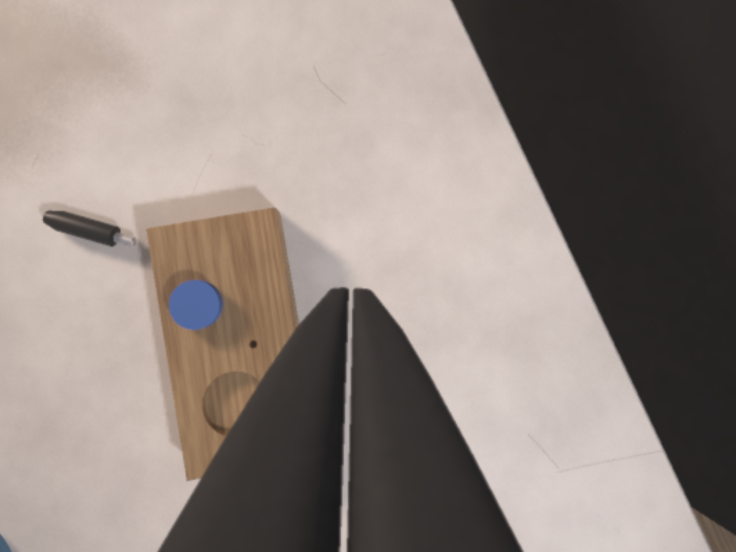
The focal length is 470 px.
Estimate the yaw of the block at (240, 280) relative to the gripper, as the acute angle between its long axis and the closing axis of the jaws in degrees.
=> 79°.
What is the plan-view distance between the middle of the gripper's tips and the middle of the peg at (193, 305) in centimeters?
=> 7 centimeters.
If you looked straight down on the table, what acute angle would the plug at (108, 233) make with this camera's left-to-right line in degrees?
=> 16°.
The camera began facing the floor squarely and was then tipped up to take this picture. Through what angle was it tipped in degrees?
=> 4°.
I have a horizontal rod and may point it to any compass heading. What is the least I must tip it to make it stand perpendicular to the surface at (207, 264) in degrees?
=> 90°.
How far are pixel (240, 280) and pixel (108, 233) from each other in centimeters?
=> 7 centimeters.
